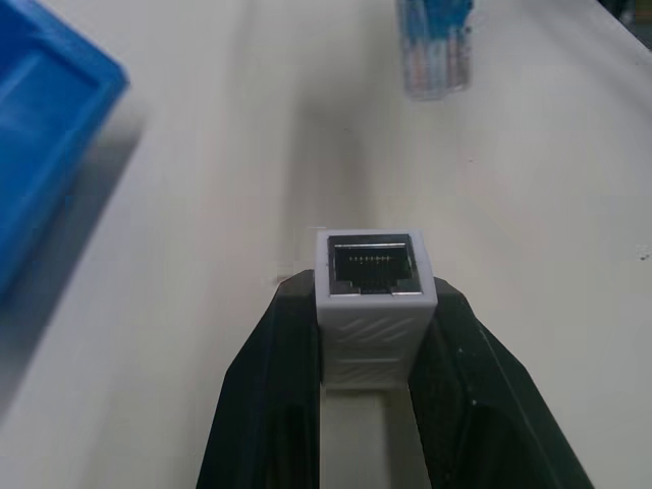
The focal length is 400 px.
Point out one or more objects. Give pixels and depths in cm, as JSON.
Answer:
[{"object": "white coupler", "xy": [374, 267], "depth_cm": 7.5}]

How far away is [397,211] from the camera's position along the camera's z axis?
135 mm

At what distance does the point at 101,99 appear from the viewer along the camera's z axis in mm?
122

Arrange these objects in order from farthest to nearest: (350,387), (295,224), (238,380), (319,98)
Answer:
(319,98) → (295,224) → (350,387) → (238,380)

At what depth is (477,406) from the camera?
5.9cm

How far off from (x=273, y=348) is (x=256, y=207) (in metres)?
0.079

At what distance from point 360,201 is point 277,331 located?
78mm

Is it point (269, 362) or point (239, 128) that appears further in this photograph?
point (239, 128)

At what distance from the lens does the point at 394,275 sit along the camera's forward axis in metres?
0.074

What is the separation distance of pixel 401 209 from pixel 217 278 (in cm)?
6.4

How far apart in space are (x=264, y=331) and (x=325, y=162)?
0.309ft

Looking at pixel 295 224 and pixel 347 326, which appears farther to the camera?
pixel 295 224

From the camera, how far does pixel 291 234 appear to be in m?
0.128

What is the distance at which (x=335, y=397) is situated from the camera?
0.299 feet

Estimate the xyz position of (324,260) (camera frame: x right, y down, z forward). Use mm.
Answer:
(0, 3, 77)

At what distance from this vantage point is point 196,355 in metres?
0.102

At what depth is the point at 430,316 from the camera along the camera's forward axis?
0.072m

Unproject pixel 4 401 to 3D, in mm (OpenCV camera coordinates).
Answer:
(-78, 38, 96)
